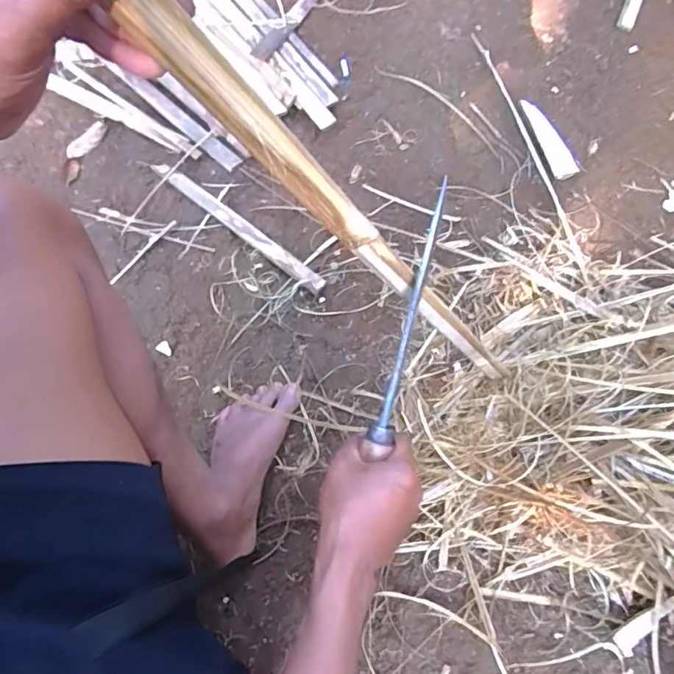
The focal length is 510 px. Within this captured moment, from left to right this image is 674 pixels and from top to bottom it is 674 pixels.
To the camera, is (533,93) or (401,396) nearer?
(401,396)

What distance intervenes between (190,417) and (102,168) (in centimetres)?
50.2

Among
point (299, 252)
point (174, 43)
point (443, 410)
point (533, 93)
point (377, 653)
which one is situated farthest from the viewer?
point (533, 93)

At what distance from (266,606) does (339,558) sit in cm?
29.7

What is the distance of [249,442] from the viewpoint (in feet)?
1.997

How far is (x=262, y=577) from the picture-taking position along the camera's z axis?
0.616 meters

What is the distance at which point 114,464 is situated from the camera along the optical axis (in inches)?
15.16

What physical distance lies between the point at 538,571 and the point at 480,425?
0.177 meters

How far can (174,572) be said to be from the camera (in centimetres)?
41.0

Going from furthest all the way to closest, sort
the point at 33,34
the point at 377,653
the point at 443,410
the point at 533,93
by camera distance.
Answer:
1. the point at 533,93
2. the point at 443,410
3. the point at 377,653
4. the point at 33,34

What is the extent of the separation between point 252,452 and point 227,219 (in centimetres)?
38.2

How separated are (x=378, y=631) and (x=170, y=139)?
2.703 ft

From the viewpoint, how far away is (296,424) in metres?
0.677

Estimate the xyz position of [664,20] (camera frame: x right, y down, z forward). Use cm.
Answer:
(60.7, -58.6, 93.8)

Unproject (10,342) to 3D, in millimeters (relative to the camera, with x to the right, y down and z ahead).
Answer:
(-220, 4, 341)

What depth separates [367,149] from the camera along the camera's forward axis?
873 mm

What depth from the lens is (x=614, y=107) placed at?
86.0 cm

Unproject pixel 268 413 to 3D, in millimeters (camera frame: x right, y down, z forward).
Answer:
(-87, 98, 648)

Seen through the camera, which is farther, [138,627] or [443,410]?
[443,410]

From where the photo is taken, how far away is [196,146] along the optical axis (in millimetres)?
861

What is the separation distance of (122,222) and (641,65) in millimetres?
940

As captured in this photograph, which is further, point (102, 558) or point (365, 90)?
point (365, 90)

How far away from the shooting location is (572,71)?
2.912 feet
